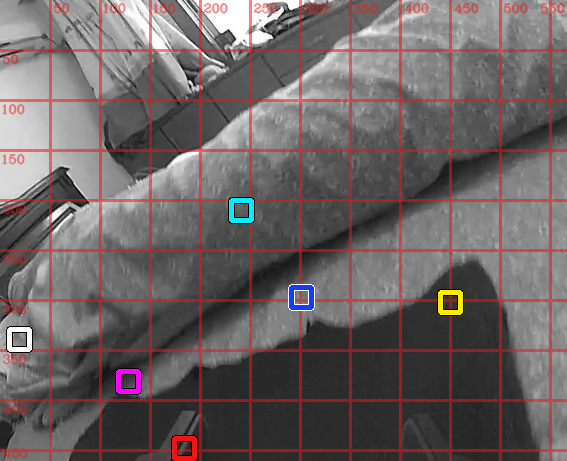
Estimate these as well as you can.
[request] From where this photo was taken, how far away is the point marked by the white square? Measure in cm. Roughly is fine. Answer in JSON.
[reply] {"answer_cm": 59}
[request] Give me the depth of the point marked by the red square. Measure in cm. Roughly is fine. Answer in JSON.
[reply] {"answer_cm": 9}
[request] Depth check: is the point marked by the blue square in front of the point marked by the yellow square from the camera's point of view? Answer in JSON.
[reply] {"answer": false}
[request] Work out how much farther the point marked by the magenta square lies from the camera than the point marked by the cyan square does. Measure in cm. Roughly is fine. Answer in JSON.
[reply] {"answer_cm": 10}
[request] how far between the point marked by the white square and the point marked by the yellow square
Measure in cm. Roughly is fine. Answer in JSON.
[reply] {"answer_cm": 73}
